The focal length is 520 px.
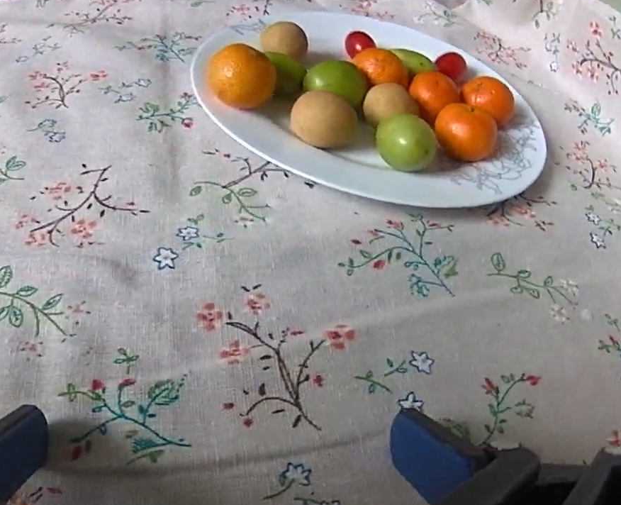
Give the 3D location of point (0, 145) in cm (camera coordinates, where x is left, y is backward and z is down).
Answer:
(15.5, -23.1, -5.7)

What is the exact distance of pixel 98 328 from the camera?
0.549 ft

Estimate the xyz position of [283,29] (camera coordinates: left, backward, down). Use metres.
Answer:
(0.012, -0.292, -0.131)

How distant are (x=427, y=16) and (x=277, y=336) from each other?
340 mm

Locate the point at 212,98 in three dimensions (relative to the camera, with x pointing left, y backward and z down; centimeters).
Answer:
(4.7, -25.2, -7.7)

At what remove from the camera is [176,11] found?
0.351 metres

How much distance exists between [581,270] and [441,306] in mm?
85

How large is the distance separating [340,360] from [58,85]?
0.232 metres

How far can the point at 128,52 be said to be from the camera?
30.5cm

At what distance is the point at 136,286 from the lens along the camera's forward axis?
0.183m

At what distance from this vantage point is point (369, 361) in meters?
0.176

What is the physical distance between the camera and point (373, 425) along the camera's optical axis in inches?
6.27

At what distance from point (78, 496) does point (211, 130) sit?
18.6cm

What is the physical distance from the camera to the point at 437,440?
0.111 meters

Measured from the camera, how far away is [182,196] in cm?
22.2

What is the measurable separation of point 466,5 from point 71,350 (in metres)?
0.438

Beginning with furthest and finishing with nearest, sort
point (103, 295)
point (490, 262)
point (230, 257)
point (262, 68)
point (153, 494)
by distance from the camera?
point (262, 68), point (490, 262), point (230, 257), point (103, 295), point (153, 494)

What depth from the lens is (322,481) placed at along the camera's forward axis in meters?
0.143

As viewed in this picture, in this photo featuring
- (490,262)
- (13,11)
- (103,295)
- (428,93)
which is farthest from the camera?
(13,11)

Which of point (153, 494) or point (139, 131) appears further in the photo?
point (139, 131)

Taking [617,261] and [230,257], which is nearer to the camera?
[230,257]

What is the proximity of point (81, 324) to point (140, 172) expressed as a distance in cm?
8.5

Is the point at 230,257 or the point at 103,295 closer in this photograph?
the point at 103,295
